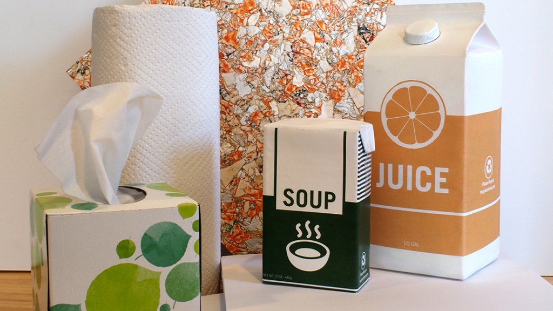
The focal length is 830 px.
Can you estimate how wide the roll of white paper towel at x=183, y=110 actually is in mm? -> 115 mm.
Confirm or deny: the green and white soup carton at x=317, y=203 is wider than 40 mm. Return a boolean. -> True
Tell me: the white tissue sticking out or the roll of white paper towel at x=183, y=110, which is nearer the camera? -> The white tissue sticking out.
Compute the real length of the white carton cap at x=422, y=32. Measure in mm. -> 33 mm.
